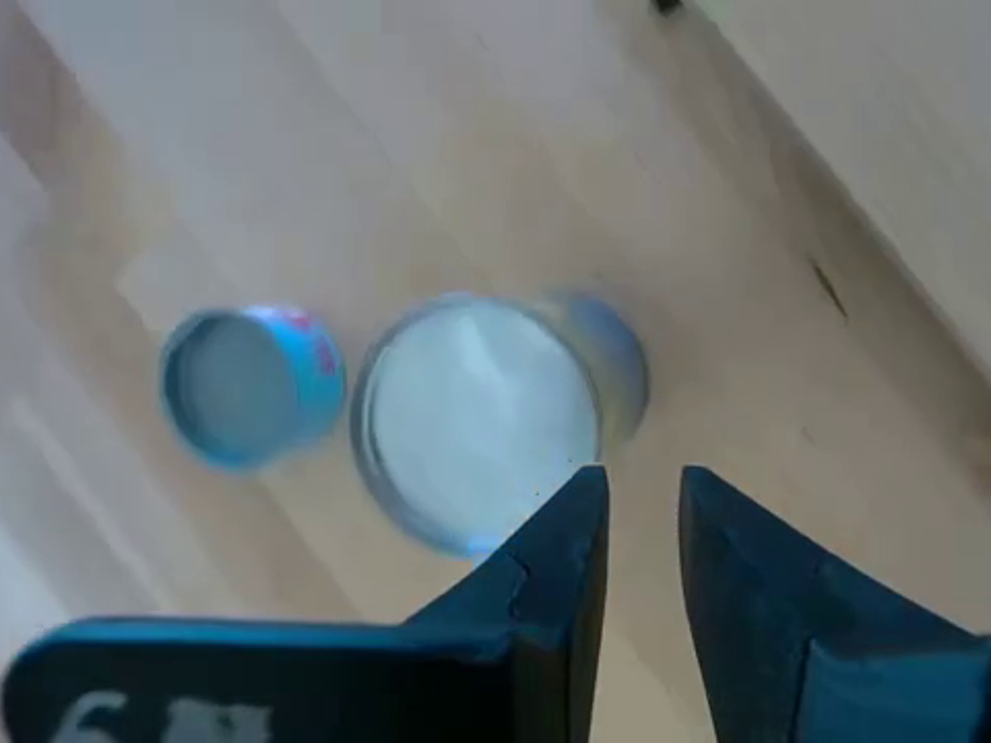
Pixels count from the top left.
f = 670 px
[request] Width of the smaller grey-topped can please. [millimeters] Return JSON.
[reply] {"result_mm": 71}
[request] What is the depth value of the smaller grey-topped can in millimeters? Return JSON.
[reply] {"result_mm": 268}
